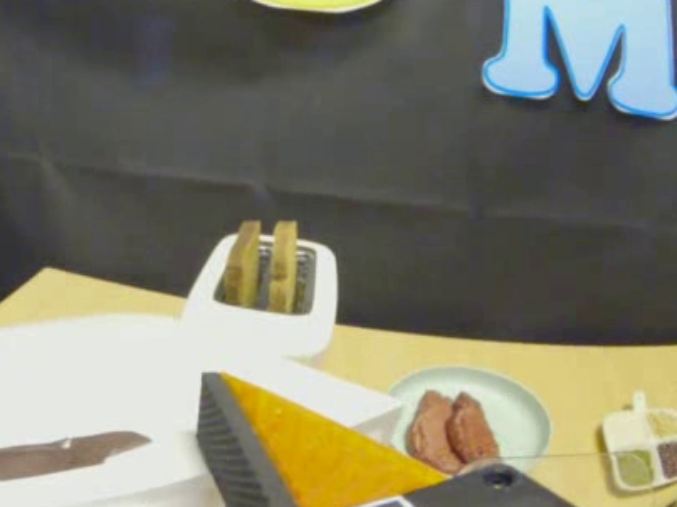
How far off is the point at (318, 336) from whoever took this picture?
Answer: Estimated at 0.486m.
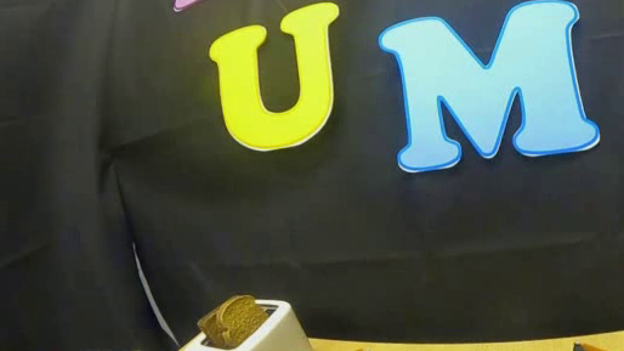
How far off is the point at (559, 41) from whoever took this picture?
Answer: Estimated at 0.503m.
